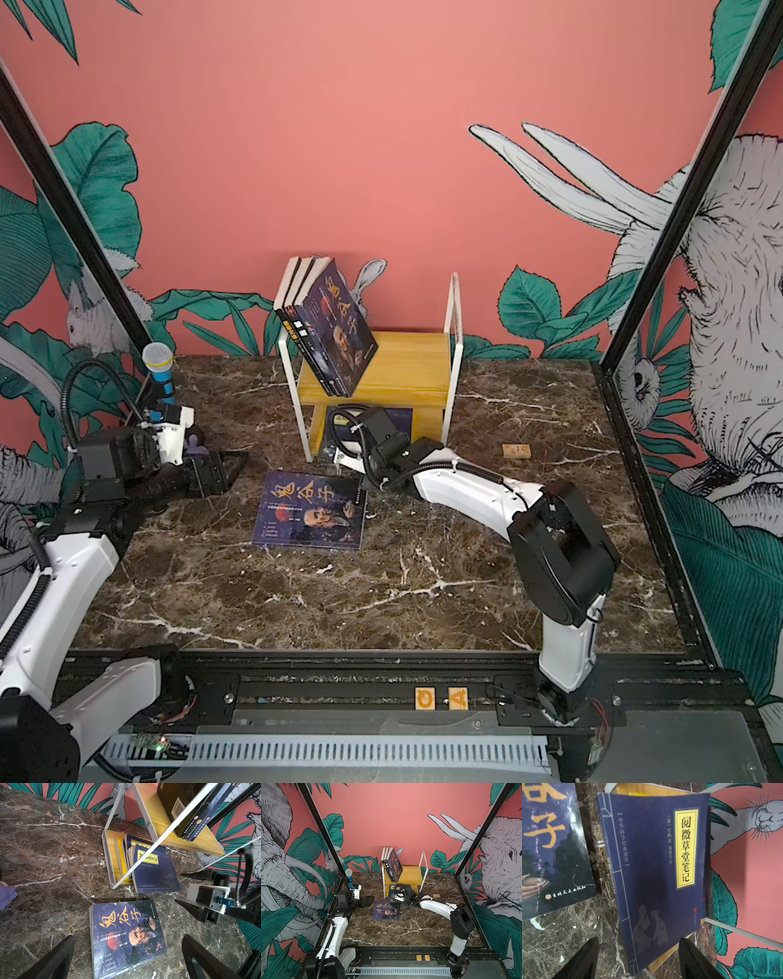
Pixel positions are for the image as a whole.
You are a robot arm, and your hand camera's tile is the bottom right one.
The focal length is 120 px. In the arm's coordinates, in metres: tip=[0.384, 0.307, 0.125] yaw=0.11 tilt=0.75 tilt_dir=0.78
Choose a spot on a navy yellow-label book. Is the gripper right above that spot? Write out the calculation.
Navy yellow-label book: pixel (653, 877)
Where the gripper would land: (595, 911)
Offset right in the image ~ 0.048 m
Offset up in the image ~ 0.048 m
Image right, in the arm's axes = (cos(yaw), sin(yaw)) = (cos(0.11), sin(0.11)) = (0.994, 0.110)
Image up, in the arm's axes = (-sin(yaw), cos(yaw)) = (-0.110, 0.994)
Move = offset right * image right + offset up * image up = 0.048 * (0.994, 0.110) + 0.048 * (-0.110, 0.994) = (0.042, 0.053) m
New position = tip + move = (0.384, 0.307) + (0.042, 0.053) = (0.426, 0.360) m
Distance to move = sqrt(0.042**2 + 0.053**2) = 0.068 m
Lined up (within 0.02 m)? 0.068 >= 0.02, so no
